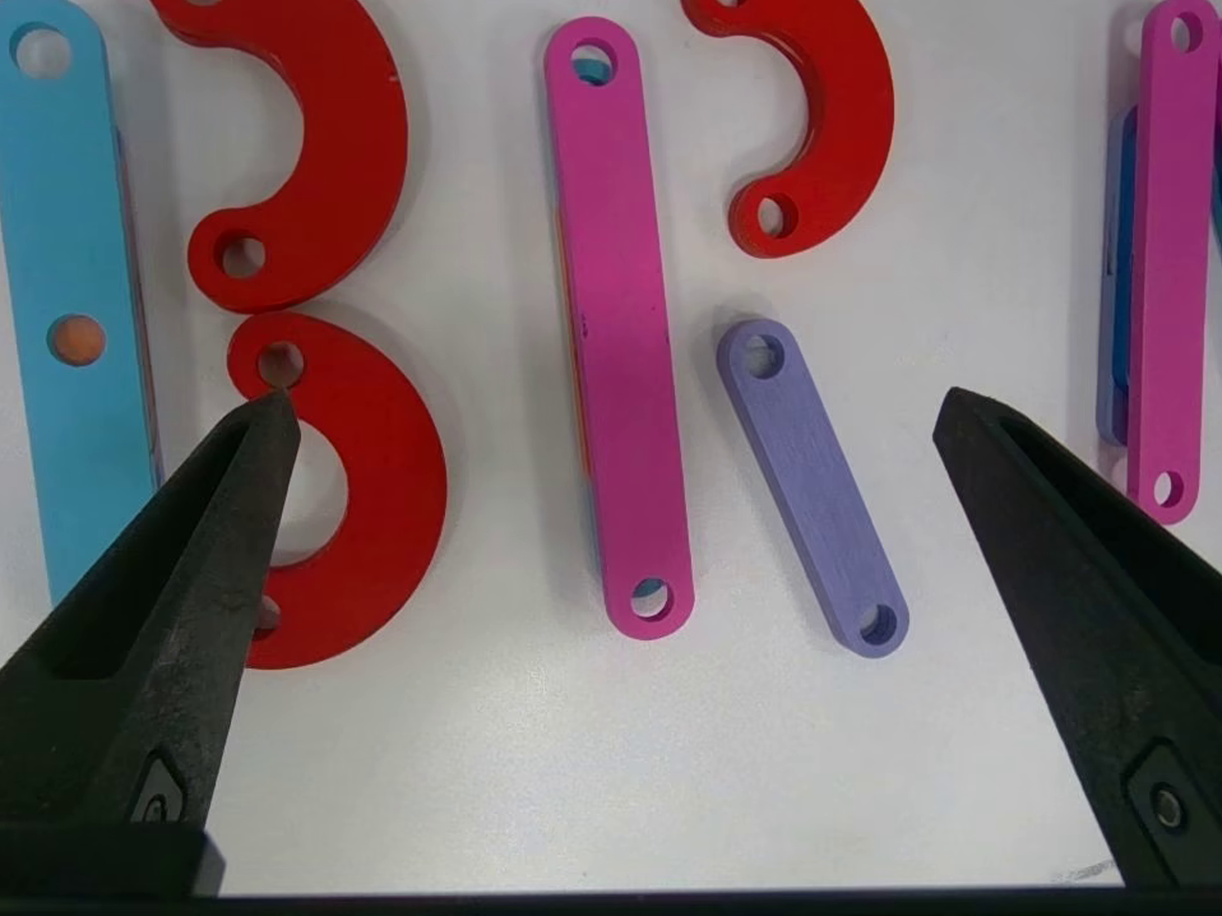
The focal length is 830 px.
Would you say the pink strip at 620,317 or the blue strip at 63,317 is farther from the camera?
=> The pink strip
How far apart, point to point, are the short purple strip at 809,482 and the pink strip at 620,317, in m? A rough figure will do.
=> Approximately 0.06 metres
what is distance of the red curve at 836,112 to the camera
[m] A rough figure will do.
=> Approximately 0.19 metres
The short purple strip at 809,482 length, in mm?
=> Approximately 88 millimetres
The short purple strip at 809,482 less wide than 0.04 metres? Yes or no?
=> Yes
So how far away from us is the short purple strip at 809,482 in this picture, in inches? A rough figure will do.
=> Approximately 8 inches
